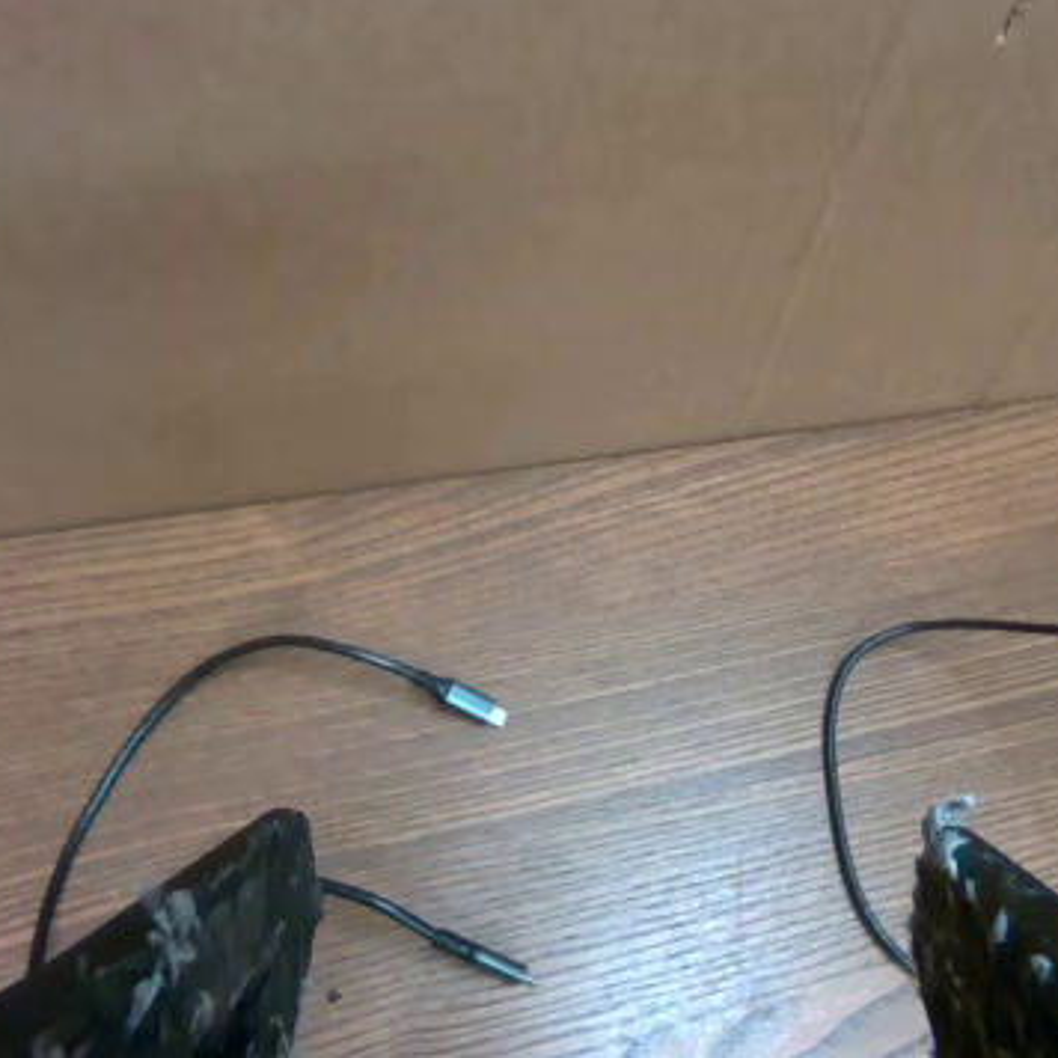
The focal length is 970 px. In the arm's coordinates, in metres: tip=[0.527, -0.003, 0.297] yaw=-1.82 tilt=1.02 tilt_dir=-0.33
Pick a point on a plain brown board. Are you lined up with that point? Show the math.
Plain brown board: at (566, 194)
Where the gripper would land if it went straight down: (513, 1055)
Error right in the picture ≈ -0.007 m, ignoring height (the point only appears right of the landing spot because of the viewpoint)
Error up in the picture ≈ 0.258 m
Picture right, in the arm's axes = (cos(yaw), sin(yaw)) = (cos(-1.82), sin(-1.82)) = (-0.247, -0.969)
Picture up, in the arm's axes = (-sin(yaw), cos(yaw)) = (0.969, -0.247)
Move = error right × picture right + error up × picture up = -0.007 × (-0.247, -0.969) + 0.258 × (0.969, -0.247) = (0.252, -0.057) m
New position = tip + move = (0.527, -0.003) + (0.252, -0.057) = (0.779, -0.060) m
Distance to move = √(0.252² + (-0.057)²) = 0.258 m
Lined up (within 0.02 m)? 0.258 ≥ 0.02, so no
